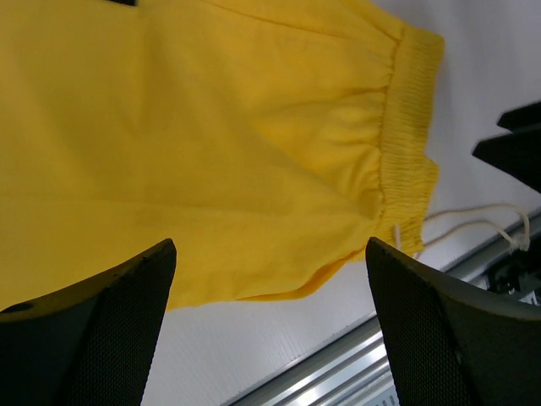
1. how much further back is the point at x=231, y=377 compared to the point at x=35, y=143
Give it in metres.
0.105 m
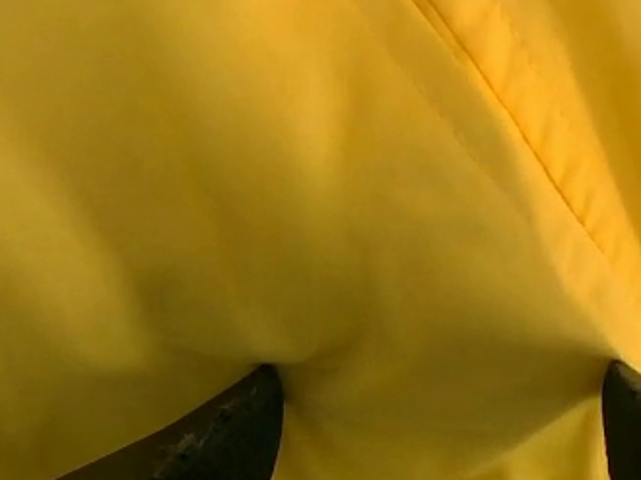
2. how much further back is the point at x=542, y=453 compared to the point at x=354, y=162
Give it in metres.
0.026 m
